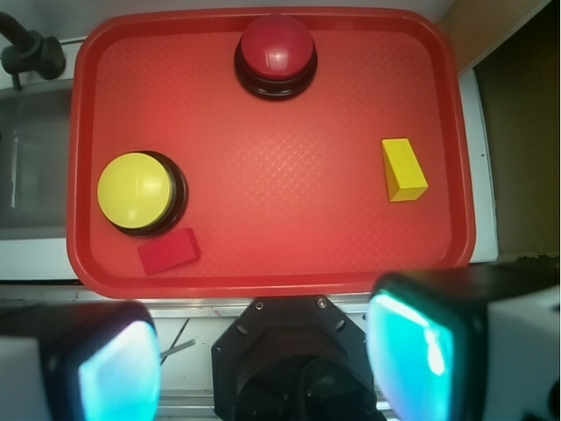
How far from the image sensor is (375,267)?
1.009 ft

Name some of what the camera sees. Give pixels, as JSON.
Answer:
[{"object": "textured tray", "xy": [263, 175]}, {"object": "smooth yellow wedge", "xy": [403, 168]}]

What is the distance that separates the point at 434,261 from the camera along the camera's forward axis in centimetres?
31.0
